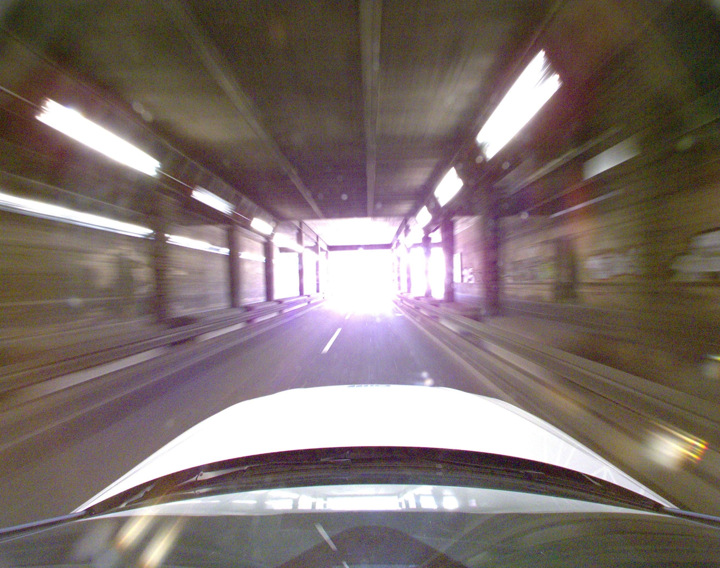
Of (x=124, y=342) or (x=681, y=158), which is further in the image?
(x=124, y=342)

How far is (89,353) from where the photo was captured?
417 centimetres

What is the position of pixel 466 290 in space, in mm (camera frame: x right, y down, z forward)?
(9246, 744, 24490)

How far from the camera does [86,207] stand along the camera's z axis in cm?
996

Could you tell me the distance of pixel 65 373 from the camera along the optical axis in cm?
380

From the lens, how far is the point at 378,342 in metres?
7.03

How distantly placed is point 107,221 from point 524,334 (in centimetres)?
1485

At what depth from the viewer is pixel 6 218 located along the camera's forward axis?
8153 millimetres

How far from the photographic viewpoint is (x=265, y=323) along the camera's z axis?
1032 cm

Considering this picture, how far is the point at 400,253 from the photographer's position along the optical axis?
77.6ft

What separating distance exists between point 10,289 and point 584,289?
20.1 m

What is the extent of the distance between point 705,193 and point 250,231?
47.6 feet

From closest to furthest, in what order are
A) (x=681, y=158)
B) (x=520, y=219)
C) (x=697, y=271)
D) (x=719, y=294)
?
1. (x=681, y=158)
2. (x=719, y=294)
3. (x=697, y=271)
4. (x=520, y=219)

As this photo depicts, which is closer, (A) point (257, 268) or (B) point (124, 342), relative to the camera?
(B) point (124, 342)

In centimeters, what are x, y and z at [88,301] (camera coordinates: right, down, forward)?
(-1062, 74, 1036)

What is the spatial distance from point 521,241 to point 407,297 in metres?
7.39

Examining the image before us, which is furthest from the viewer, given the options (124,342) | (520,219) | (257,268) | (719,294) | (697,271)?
(257,268)

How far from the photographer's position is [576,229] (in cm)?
1142

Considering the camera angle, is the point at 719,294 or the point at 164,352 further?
the point at 719,294

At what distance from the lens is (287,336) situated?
839 centimetres

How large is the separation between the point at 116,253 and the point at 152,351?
932 centimetres

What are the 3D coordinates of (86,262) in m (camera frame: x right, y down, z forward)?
(-10.77, -0.76, 10.40)

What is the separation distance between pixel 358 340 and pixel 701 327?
8.22m
